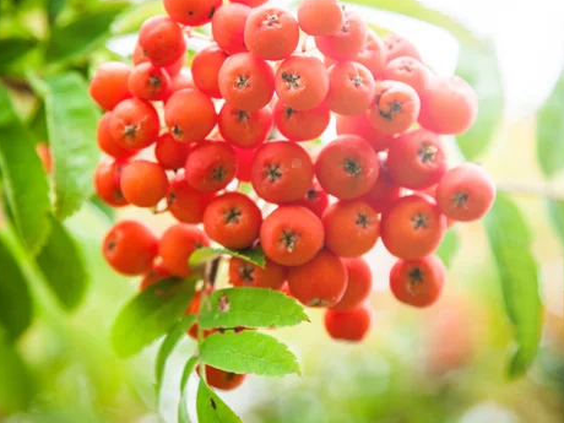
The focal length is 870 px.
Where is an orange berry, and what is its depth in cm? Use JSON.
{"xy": [412, 227], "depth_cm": 13.4}
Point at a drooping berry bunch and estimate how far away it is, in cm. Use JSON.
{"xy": [277, 146], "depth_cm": 13.1}
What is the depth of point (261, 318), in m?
0.126
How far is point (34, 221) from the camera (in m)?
0.146
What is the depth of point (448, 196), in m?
0.135
